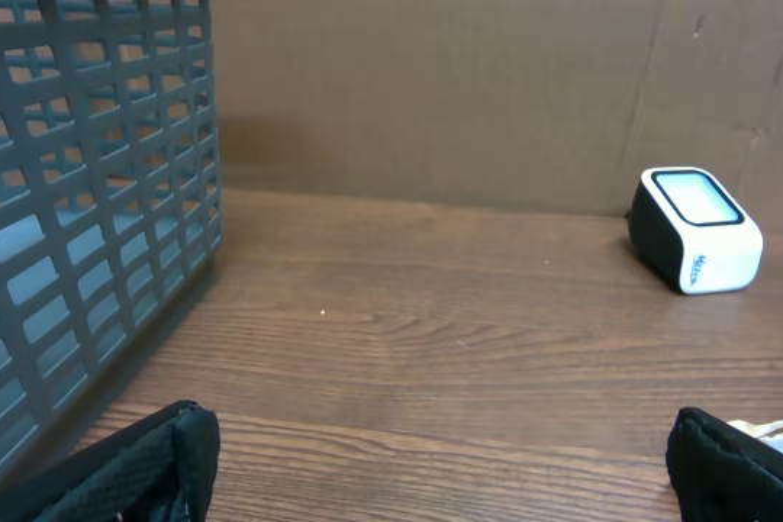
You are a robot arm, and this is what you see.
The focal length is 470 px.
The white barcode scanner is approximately 0.10 meters in width.
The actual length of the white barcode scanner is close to 0.15 meters.
